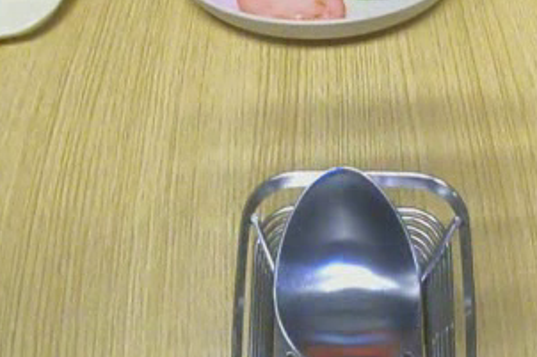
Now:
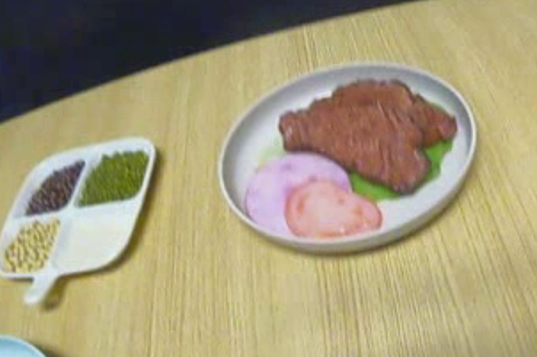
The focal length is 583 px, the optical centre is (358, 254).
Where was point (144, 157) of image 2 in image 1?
out of view
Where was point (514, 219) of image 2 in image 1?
[491, 44]
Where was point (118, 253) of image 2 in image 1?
[42, 20]
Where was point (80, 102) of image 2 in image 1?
out of view
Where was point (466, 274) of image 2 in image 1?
[428, 89]
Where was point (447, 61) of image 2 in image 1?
out of view
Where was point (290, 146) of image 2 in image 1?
out of view
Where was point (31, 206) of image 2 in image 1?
out of view
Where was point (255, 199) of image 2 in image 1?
out of view
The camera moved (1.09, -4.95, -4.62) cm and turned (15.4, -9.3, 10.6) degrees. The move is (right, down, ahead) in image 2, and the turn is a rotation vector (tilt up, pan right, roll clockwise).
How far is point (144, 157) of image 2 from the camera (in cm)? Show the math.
In image 1: out of view, so can't triangulate
Estimated depth ≈ 53.3 cm
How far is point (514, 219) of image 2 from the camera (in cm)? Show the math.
In image 1: (491, 44)
Lens distortion: too large to triangulate
Estimated depth ≈ 41.4 cm
